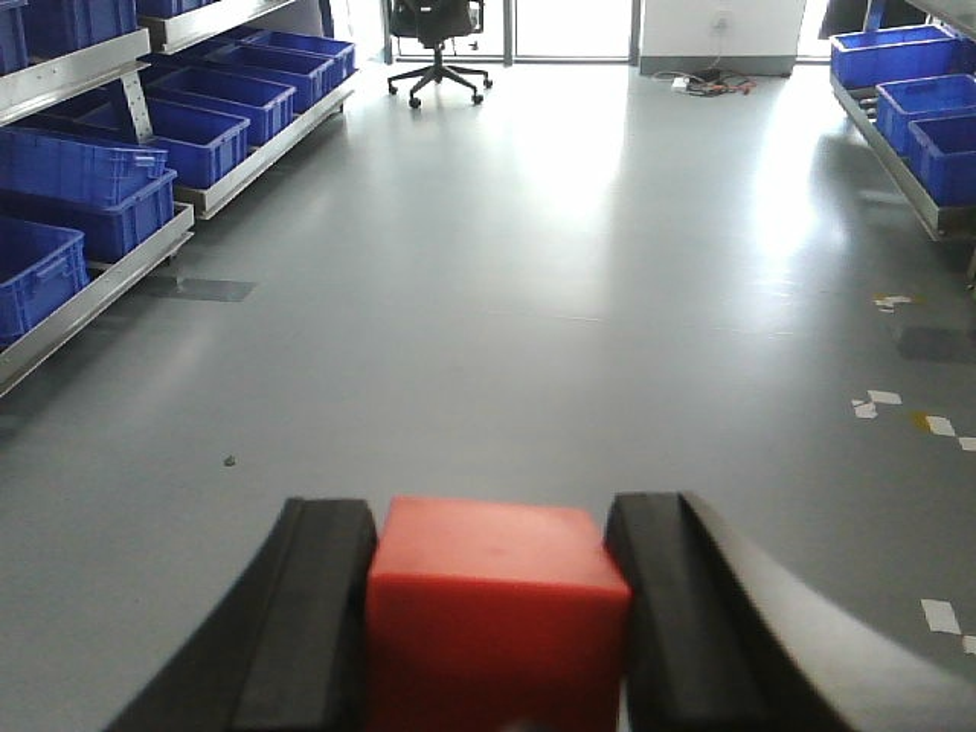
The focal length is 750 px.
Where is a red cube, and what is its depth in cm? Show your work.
Pixel: (499, 601)
Opposite edges: (366, 614), (626, 614)
Apparent span = 626 - 366 = 260 px
True span ≈ 3.3 cm
Depth = focal length * true span / apparent span = 750 * 3.3 / 260 = 9.5 cm
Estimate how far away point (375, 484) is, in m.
1.618
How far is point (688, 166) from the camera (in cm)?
322.1
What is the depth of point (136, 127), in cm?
232.3
